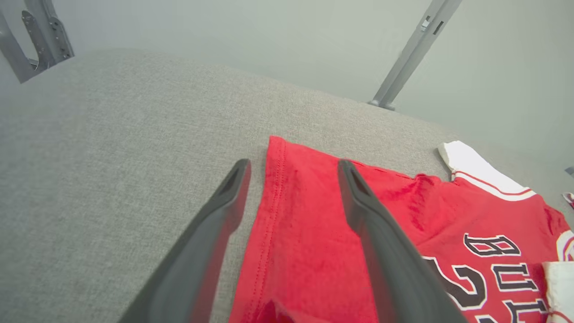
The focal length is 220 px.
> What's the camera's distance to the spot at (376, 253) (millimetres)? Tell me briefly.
Approximately 66 mm.
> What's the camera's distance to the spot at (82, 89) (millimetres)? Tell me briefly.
Approximately 246 mm.
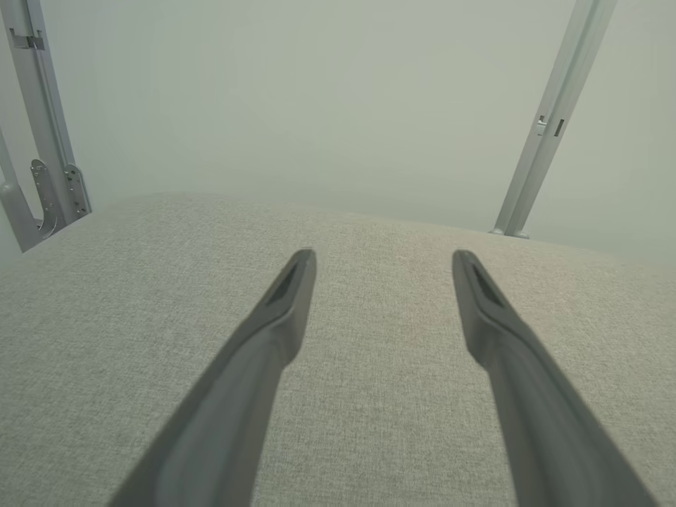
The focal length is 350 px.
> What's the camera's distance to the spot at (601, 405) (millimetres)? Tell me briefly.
Approximately 229 mm.
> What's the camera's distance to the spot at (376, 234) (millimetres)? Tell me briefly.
Approximately 414 mm.
